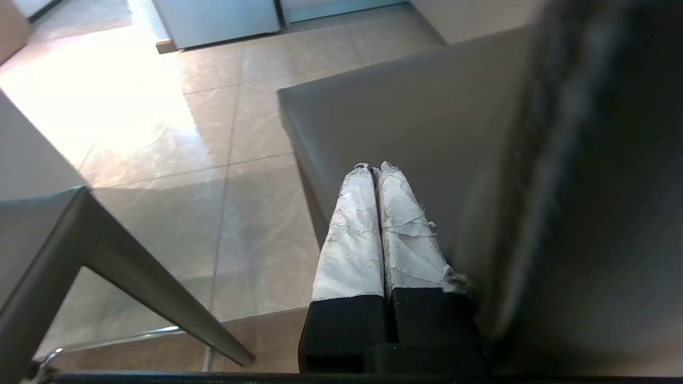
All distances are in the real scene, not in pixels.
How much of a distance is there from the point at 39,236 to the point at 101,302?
781mm

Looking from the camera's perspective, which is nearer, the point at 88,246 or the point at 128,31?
the point at 88,246

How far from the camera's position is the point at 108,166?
1393mm

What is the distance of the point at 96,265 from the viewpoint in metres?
0.378

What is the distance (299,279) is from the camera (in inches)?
37.01

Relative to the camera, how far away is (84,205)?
14.14 inches

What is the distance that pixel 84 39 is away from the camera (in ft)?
8.140

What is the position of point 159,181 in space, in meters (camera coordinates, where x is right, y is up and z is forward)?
(-0.691, 0.052, 1.295)

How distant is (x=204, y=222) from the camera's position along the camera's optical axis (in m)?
1.122

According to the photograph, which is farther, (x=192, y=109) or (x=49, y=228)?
(x=192, y=109)

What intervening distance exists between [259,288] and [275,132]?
0.722 m

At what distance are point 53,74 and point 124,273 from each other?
241.9cm

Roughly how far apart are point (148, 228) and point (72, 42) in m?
2.243

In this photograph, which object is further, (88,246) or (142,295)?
(142,295)

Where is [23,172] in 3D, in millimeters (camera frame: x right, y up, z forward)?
(-957, 68, 1019)

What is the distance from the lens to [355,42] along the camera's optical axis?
6.446 feet

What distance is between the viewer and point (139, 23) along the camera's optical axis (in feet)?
8.519

